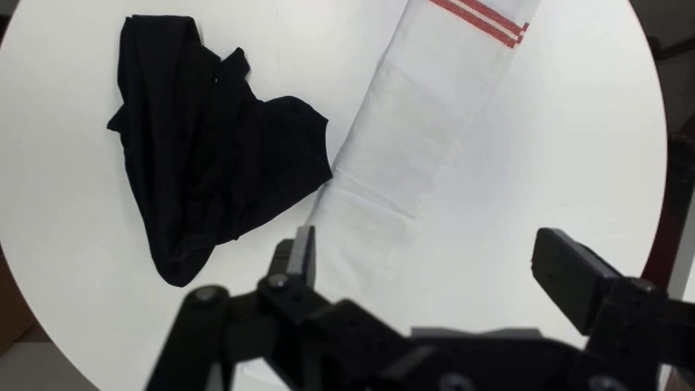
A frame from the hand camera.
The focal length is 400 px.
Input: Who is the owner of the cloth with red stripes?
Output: The photo cannot tell.
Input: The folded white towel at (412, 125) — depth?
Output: 49.8cm
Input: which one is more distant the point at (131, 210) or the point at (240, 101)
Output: the point at (131, 210)
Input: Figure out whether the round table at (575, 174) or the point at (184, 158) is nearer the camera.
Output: the point at (184, 158)
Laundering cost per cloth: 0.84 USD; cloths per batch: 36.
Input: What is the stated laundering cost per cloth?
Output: 0.84 USD
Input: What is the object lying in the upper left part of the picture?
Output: It is a crumpled piece of black fabric.
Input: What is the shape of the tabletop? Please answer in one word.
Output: Round
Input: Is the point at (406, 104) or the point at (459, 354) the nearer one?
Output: the point at (459, 354)
